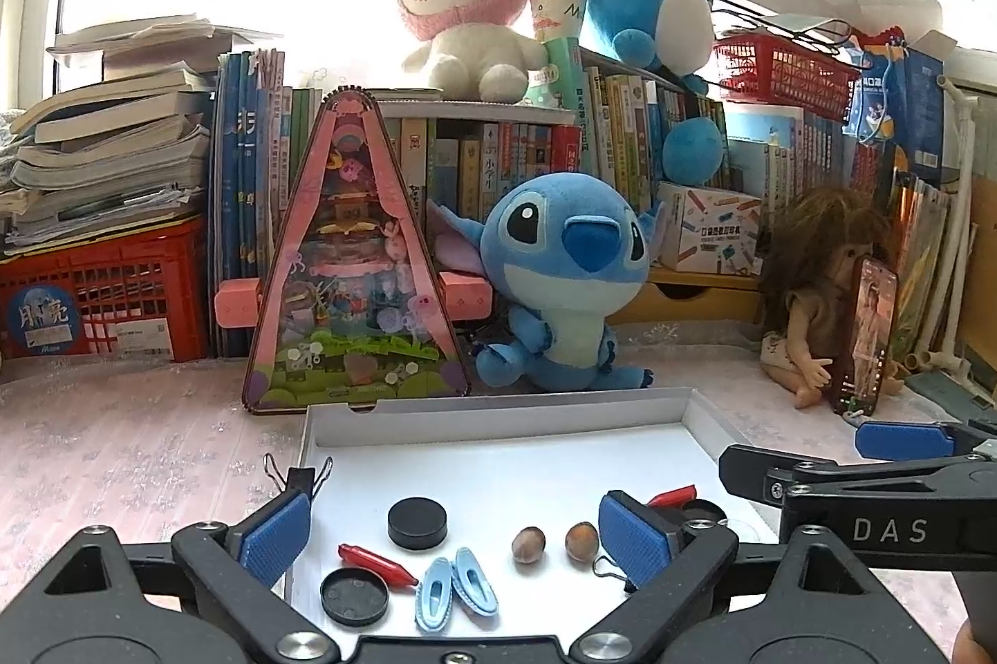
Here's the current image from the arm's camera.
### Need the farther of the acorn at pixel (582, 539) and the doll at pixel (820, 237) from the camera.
The doll

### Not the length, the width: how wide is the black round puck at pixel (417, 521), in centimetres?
3.2 cm

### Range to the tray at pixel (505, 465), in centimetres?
34.8 cm

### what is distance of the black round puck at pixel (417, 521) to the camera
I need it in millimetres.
277 mm

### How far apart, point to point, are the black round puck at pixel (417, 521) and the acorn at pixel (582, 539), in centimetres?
9.1 cm

